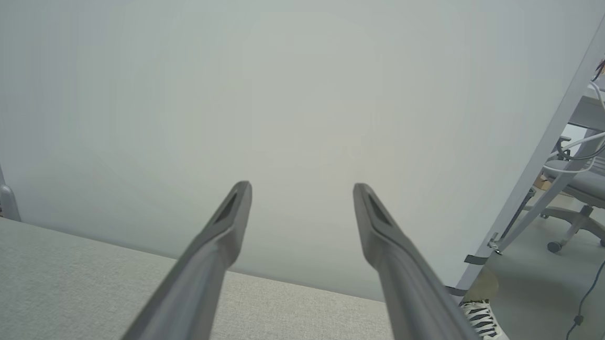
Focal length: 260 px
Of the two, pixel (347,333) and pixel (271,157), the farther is pixel (271,157).
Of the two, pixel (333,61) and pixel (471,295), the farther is pixel (471,295).
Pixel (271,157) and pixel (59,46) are 48.2cm apart.
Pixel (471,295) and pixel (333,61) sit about 75.1cm from each other.
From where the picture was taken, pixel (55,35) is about 46.7cm away.
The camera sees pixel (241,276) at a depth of 41.9cm.
